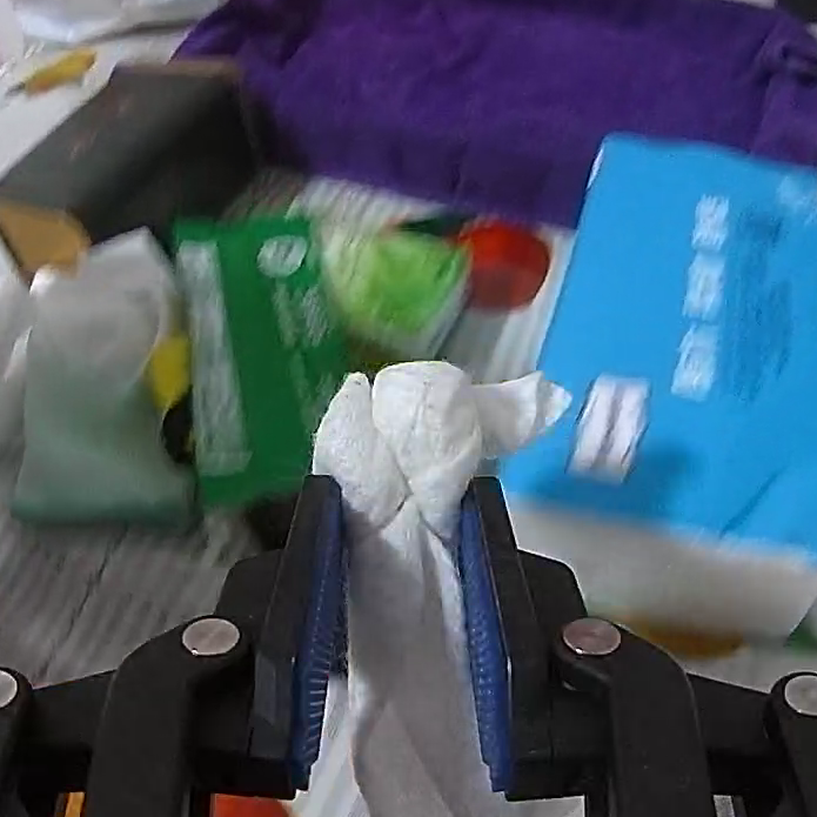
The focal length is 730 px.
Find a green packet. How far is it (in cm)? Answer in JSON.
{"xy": [258, 374], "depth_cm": 22.3}
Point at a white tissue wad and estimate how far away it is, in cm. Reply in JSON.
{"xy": [428, 444], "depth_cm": 11.7}
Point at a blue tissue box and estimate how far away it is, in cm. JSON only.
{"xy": [692, 374], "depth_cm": 17.6}
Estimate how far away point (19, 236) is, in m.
0.296
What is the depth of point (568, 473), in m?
0.165
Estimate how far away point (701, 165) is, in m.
0.235
